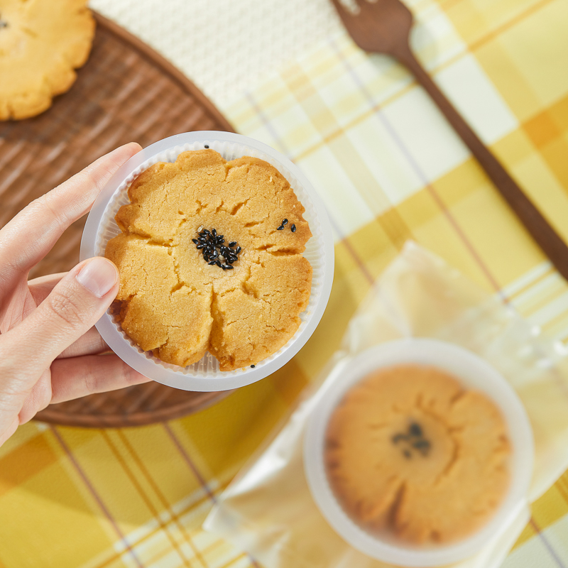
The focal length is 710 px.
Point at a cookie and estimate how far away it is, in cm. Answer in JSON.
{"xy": [211, 260], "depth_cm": 23.2}
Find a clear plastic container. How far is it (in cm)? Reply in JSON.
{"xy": [312, 254], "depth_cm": 25.3}
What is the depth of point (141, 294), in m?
0.231
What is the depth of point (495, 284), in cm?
31.6
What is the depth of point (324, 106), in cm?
31.8
